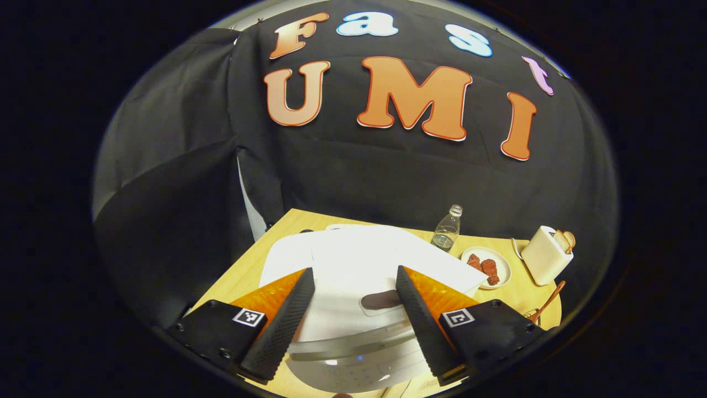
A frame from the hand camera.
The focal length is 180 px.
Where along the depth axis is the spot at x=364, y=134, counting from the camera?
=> approx. 53.6cm
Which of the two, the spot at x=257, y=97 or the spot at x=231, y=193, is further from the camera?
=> the spot at x=231, y=193
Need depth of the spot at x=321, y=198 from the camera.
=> approx. 72.8cm
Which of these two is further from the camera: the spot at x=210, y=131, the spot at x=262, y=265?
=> the spot at x=210, y=131
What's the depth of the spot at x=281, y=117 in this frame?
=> approx. 58.2cm
